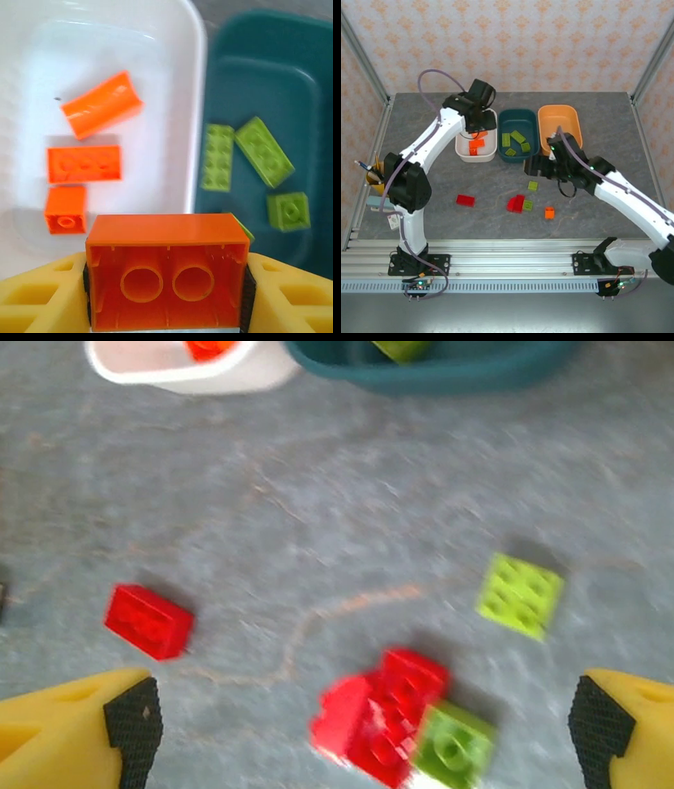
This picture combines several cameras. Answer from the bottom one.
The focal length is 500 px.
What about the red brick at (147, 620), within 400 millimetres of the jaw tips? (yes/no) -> Yes.
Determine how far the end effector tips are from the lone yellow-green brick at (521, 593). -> Straight-line range from the fingertips to the lone yellow-green brick at (521, 593): 166 millimetres.
